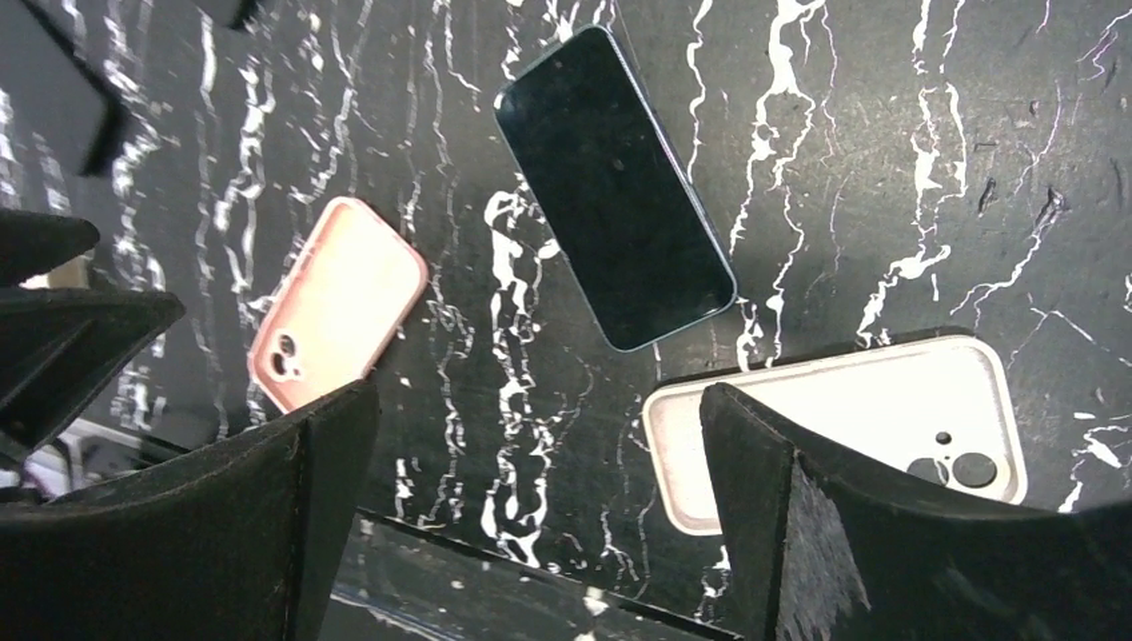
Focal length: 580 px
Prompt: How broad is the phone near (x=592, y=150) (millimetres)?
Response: roughly 71 millimetres

